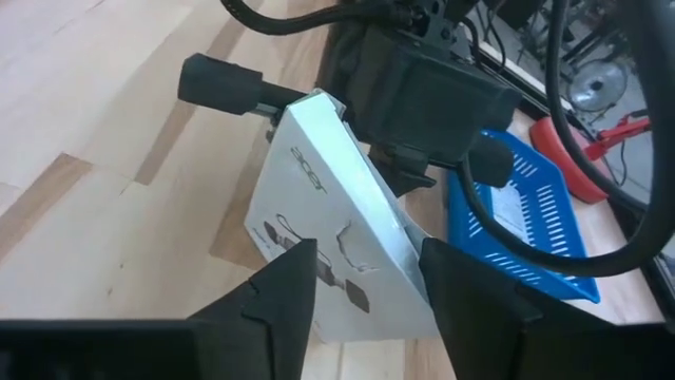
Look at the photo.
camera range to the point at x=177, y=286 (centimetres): 16.1
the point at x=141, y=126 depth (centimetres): 19.2
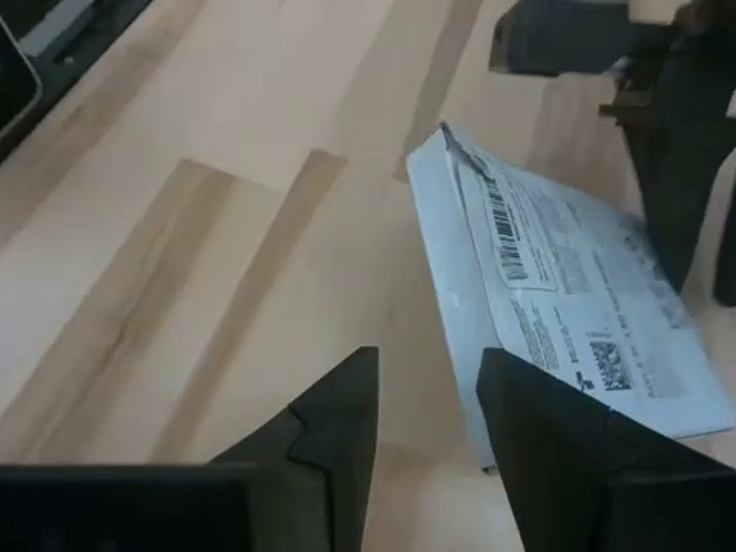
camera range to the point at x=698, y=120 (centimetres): 15.7
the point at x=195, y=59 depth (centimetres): 21.7
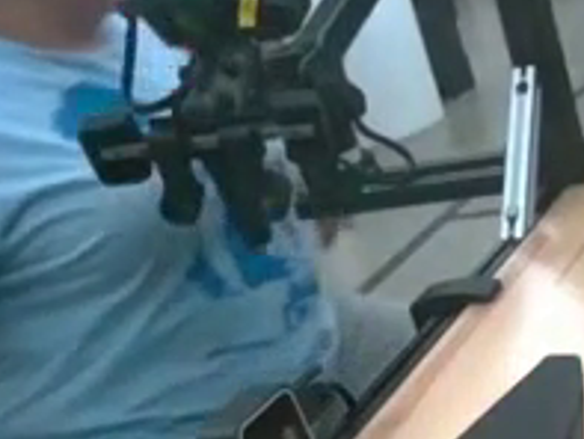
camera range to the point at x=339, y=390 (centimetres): 54.7
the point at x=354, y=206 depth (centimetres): 93.2
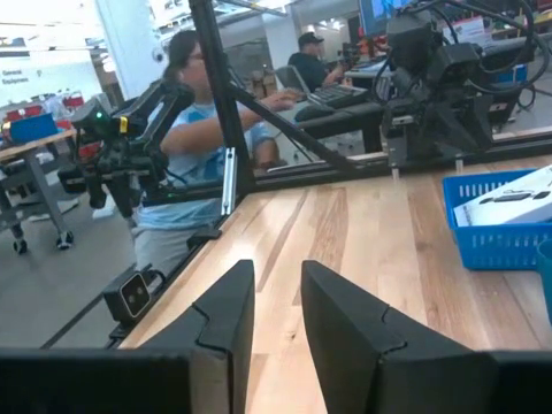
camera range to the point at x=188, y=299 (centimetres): 47.2
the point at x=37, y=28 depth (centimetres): 395.3
